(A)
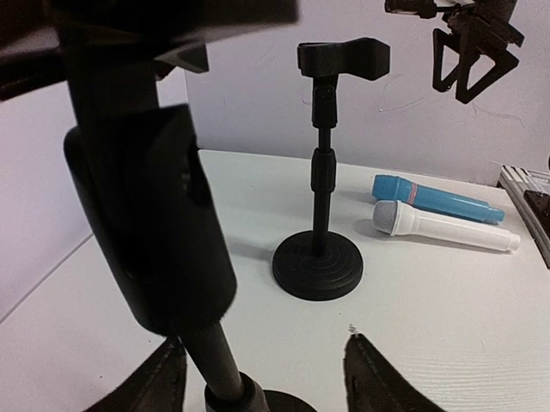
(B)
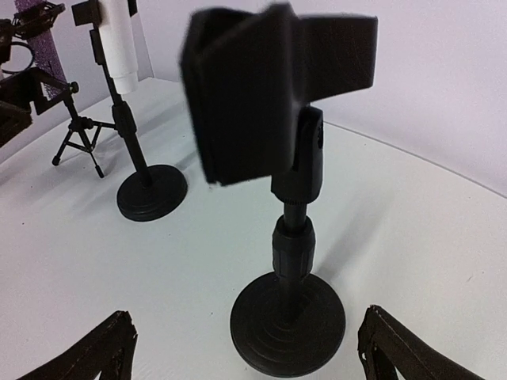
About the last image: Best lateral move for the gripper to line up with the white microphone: left.
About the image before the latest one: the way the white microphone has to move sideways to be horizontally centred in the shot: left.
